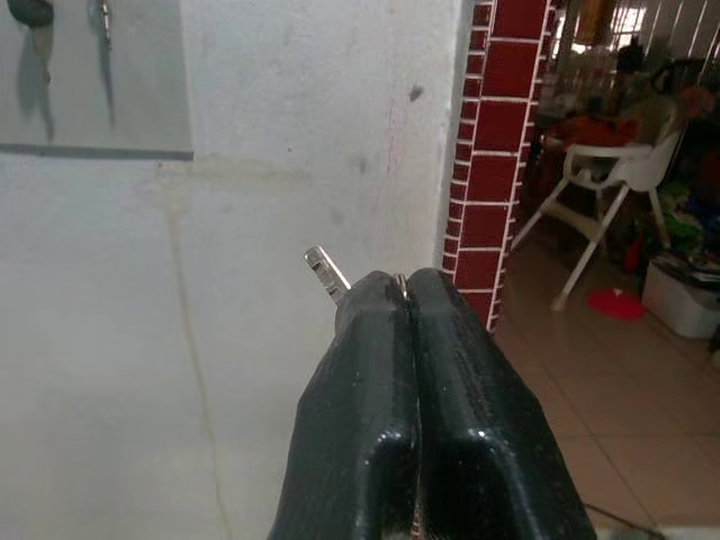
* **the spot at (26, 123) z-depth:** 42.6 cm.
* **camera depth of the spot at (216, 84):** 42.3 cm.
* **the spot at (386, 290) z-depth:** 8.4 cm.
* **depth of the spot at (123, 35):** 39.8 cm.
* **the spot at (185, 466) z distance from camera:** 62.7 cm.
